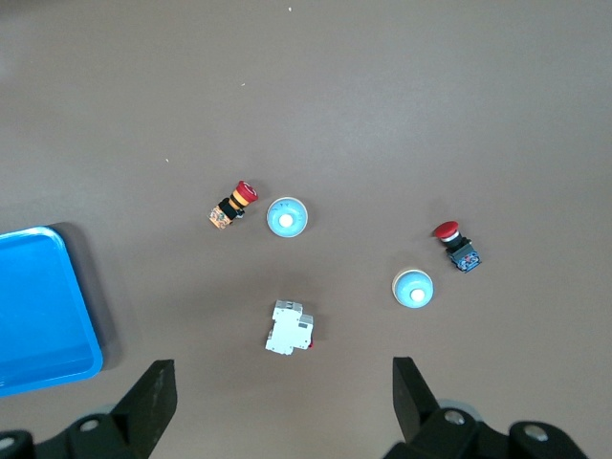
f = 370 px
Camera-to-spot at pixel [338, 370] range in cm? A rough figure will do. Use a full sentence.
Looking through the camera, the spot at pixel [338, 370] is about 64 centimeters away.
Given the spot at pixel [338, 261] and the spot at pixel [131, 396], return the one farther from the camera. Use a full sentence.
From the camera's viewpoint, the farther of the spot at pixel [338, 261] and the spot at pixel [131, 396] is the spot at pixel [338, 261].
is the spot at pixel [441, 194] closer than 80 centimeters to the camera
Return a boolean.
True
